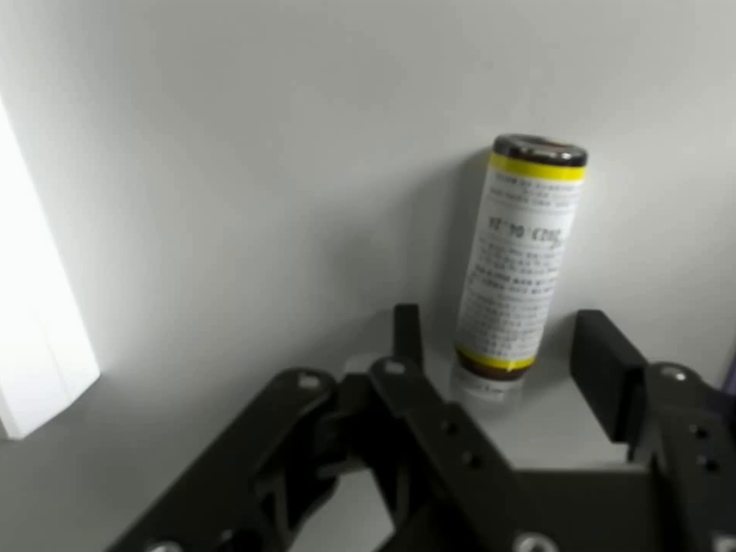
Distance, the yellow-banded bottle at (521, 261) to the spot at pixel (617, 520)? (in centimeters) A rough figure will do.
7cm
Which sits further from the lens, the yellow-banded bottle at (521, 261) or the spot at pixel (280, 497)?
the yellow-banded bottle at (521, 261)
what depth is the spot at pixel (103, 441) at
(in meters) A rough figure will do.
0.22m
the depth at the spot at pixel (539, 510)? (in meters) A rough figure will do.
0.07m
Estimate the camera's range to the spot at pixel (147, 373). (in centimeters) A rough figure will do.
20cm
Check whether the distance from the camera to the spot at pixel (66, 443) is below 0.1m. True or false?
false
